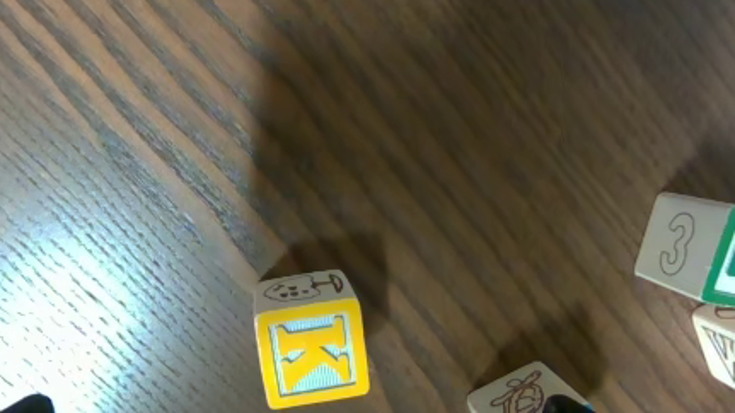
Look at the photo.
**In the camera image, the white cube seen at [505, 403] is present on which side of the wooden cube seen at [309, 323]: left or right? Return JSON.**
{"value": "right"}

**Filling the blank in 'the white cube seen at [505, 403] is to the ___ of the wooden cube seen at [309, 323]', which word makes it true, right or left? Return JSON.**
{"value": "right"}

**If this picture were rotated 90 degrees clockwise, which of the white cube seen at [505, 403] or the wooden cube seen at [309, 323] would be further left? Return JSON.**
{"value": "the white cube"}

